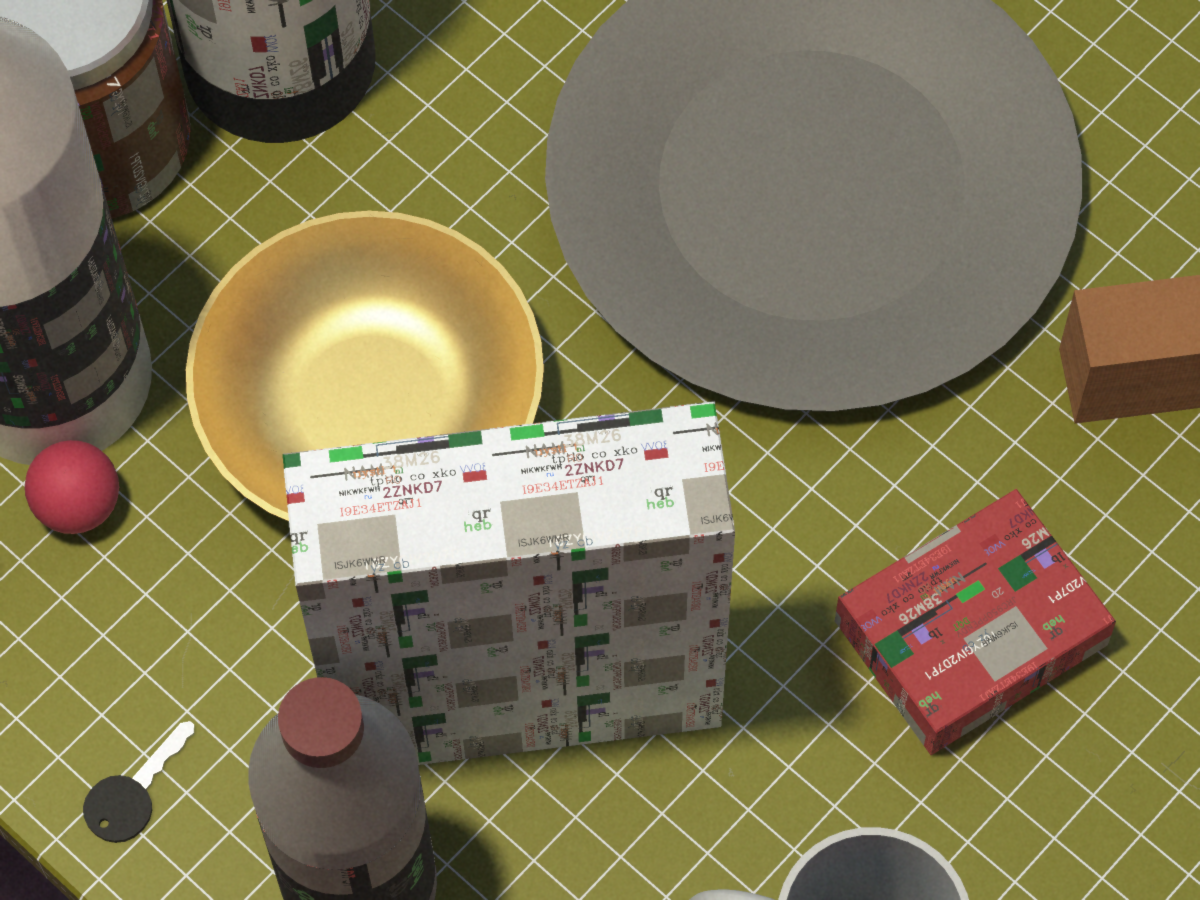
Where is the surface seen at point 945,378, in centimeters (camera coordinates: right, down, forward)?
(14.9, -3.1, 150.5)

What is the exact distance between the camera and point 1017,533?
1464 millimetres

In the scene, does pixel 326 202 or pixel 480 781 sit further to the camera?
pixel 326 202

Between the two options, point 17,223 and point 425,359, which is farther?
point 425,359

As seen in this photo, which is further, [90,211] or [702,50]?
[702,50]

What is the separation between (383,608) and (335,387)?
25.0cm

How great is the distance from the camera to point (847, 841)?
133.8 cm

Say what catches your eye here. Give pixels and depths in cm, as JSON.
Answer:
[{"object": "plate", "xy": [814, 191], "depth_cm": 156.0}, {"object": "bottle", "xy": [341, 799], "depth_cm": 127.6}]

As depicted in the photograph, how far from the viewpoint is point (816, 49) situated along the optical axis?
158.9cm

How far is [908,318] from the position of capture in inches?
60.21

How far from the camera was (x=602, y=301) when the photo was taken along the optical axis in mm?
1522

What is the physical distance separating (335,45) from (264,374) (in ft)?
0.482

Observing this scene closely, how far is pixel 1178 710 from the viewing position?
146.3cm

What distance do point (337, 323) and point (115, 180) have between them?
11.5 cm

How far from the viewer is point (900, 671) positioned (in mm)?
1440

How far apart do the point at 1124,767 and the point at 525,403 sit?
0.968 ft

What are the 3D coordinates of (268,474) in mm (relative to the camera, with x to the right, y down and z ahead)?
(-142, 10, 1494)

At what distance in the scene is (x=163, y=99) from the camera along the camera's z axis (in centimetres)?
150.8
